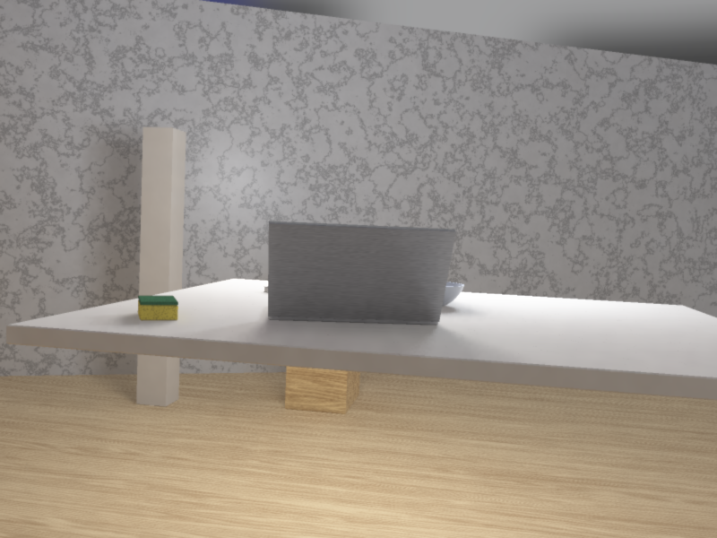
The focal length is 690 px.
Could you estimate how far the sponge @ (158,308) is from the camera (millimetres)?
1154

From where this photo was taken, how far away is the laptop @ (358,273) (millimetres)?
1178

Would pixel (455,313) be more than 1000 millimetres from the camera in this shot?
Yes

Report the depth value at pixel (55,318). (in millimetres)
1129

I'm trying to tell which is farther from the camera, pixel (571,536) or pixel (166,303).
pixel (571,536)

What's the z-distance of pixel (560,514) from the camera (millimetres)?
2626

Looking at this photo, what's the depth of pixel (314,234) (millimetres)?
1131

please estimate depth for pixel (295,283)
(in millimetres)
1183

